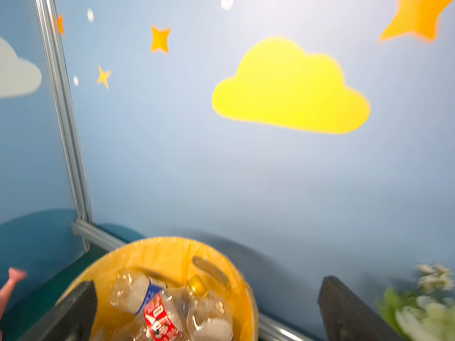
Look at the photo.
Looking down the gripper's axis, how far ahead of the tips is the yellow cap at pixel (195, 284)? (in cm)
Looks like 21 centimetres.
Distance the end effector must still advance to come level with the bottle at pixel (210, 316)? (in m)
Looks like 0.15 metres.
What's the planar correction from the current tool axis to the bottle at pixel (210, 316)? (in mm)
Move the gripper 17 millimetres right and 274 millimetres down.
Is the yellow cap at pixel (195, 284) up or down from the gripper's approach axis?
It's down.
